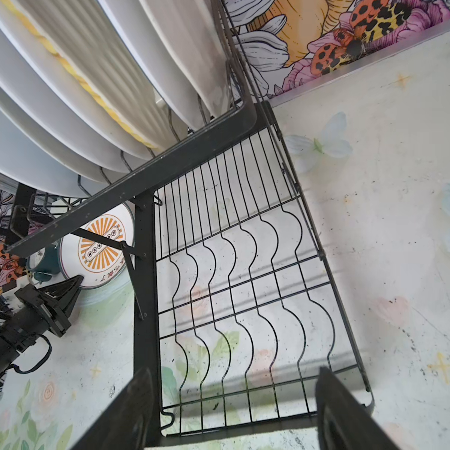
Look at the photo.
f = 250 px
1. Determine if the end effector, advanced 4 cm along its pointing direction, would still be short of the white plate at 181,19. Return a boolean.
True
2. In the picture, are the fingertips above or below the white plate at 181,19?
Below
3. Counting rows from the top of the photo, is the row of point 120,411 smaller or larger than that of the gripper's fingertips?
Larger
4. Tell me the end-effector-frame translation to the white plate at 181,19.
Left: 2.5 cm, up: 12.4 cm, forward: 10.3 cm
